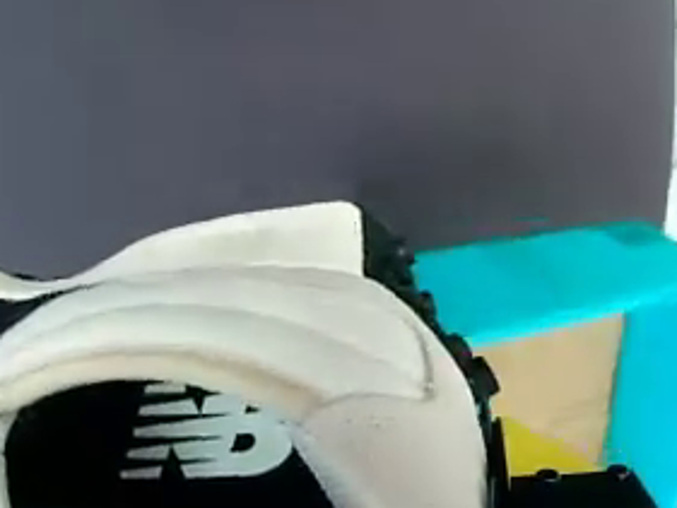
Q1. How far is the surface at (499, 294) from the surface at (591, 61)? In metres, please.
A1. Best guess: 0.211 metres.

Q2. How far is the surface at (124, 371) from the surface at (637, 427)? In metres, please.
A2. Best guess: 0.503 metres.

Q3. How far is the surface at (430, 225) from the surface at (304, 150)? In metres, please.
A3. Best guess: 0.112 metres.

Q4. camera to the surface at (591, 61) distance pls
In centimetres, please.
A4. It's roughly 34.9 centimetres from the lens.

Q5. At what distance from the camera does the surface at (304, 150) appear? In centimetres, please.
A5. It's about 35.6 centimetres away.

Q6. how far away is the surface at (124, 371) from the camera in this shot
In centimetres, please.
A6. It's roughly 8.7 centimetres from the lens.

